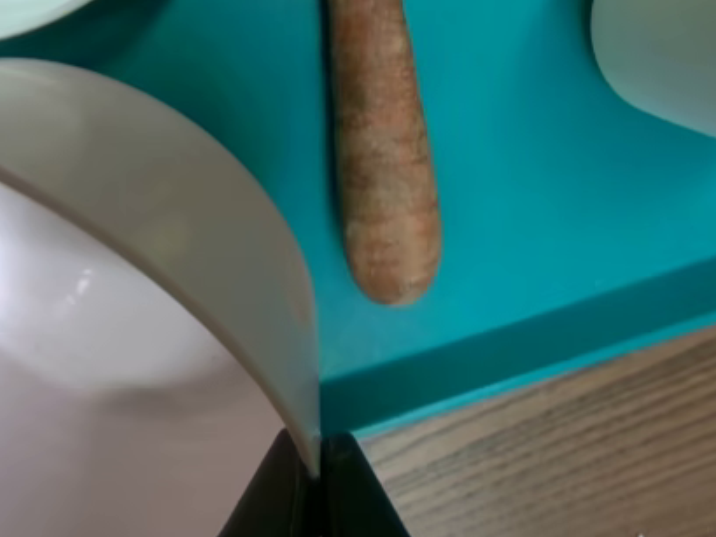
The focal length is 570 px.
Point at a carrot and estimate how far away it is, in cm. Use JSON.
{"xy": [387, 177], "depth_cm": 14.3}
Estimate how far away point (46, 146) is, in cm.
7.2
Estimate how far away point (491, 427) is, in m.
0.20
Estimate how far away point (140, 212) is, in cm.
7.3
